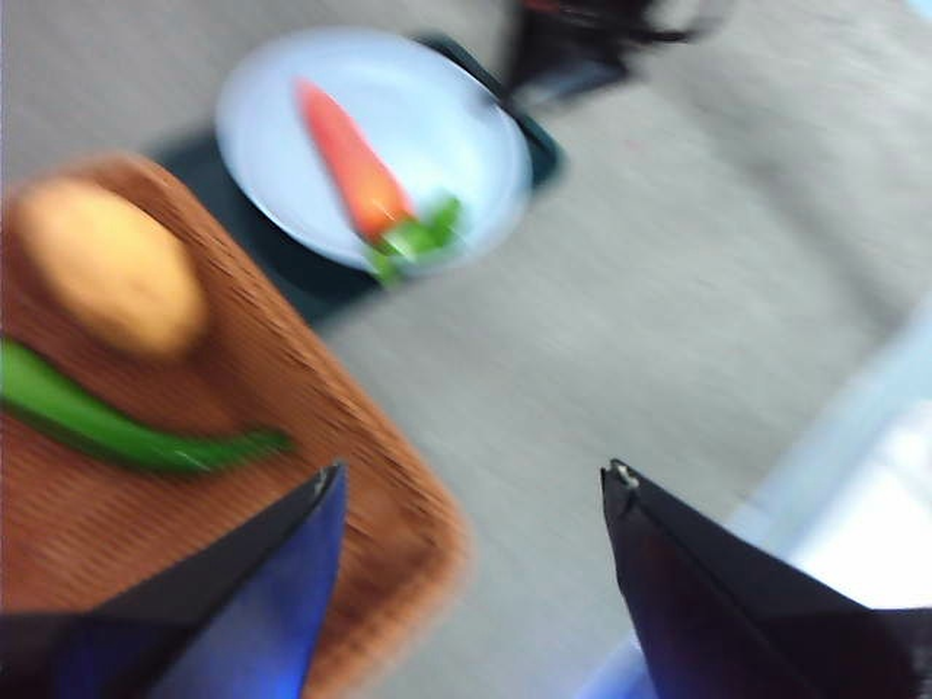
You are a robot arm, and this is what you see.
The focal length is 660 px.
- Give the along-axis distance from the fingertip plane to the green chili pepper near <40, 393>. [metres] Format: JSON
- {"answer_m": 0.199}
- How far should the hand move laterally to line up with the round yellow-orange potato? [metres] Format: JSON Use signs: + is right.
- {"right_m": -0.186}
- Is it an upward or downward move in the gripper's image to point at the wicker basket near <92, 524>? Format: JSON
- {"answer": "down"}
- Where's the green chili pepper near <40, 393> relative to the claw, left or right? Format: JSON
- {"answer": "left"}
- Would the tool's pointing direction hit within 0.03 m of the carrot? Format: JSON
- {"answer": false}
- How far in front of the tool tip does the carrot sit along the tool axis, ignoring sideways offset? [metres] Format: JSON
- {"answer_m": 0.345}
